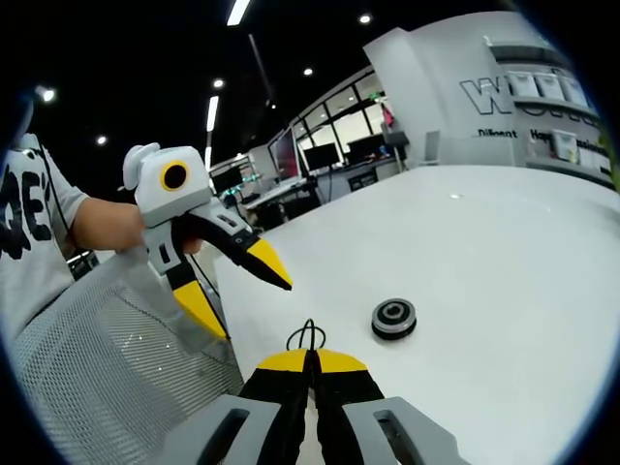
Looking at this photo, what's the depth of the point at <375, 148>, in m? Reply in plain English. Answer: Depth: 2.53 metres.
Checking: how far is the point at <332, 374> from my camera right now, in m? Reply in plain English. Answer: Approximately 0.07 metres.
Please determine whether the point at <474, 154> is closer to the camera than the point at <304, 319>. Answer: nope
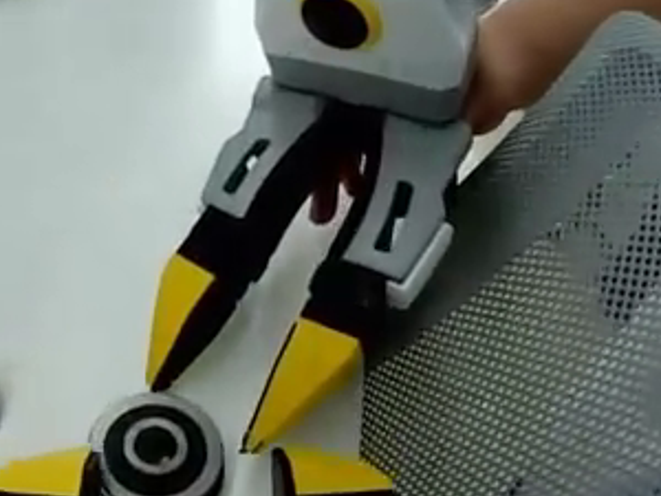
Looking at this photo, what's the depth of the point at <144, 212>, in m? Reply in plain English. Answer: Depth: 0.23 metres.
Checking: how far is the point at <432, 459> from my camera right now, in m? Reply in plain English. Answer: Approximately 0.18 metres.
Please determine whether the point at <437, 210> is closer to the camera than the point at <466, 230>. Answer: yep
